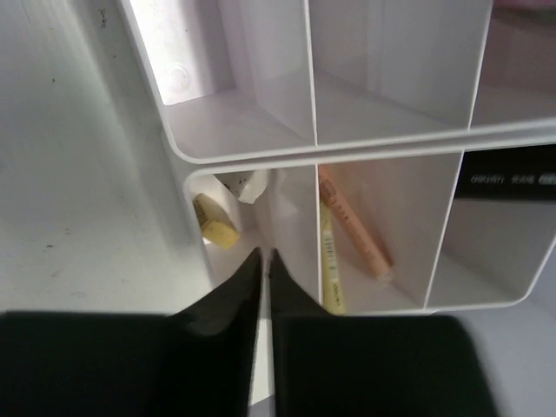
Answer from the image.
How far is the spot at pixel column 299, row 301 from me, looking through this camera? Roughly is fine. 3 inches
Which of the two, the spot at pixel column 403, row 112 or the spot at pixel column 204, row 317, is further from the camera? the spot at pixel column 403, row 112
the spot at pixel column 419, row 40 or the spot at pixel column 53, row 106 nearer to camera the spot at pixel column 419, row 40
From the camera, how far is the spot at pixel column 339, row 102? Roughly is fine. 6 inches
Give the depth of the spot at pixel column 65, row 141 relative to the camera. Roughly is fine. 7 inches
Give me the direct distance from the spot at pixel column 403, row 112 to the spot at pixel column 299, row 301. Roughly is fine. 4 inches
